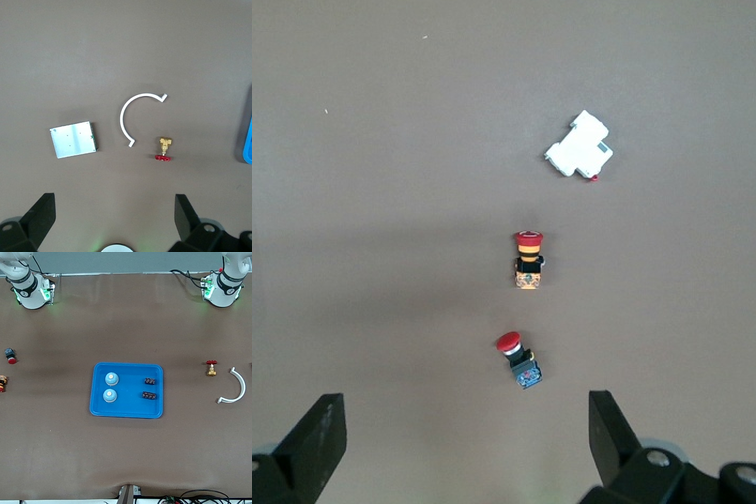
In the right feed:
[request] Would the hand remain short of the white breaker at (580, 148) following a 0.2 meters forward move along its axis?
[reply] yes
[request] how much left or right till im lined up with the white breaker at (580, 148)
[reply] right 12.3 centimeters
